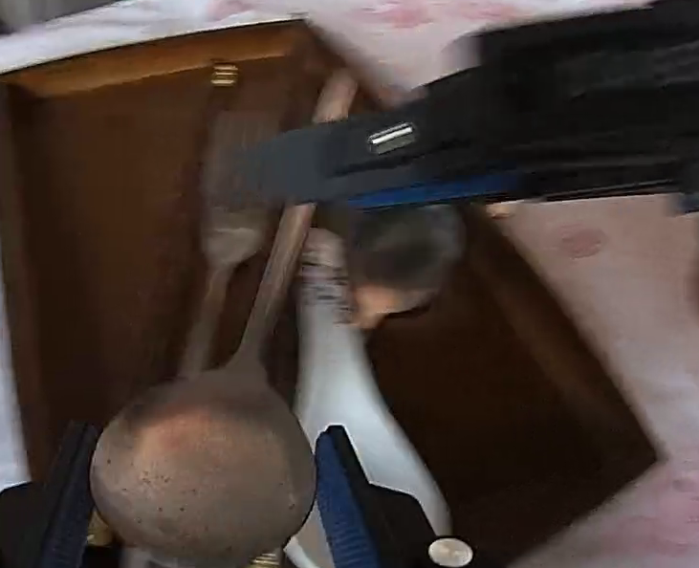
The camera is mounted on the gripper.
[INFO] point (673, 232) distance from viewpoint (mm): 283
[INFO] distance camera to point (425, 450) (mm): 174
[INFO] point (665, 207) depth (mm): 296
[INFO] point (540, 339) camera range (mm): 197
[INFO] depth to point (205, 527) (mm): 108
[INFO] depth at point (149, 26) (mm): 334
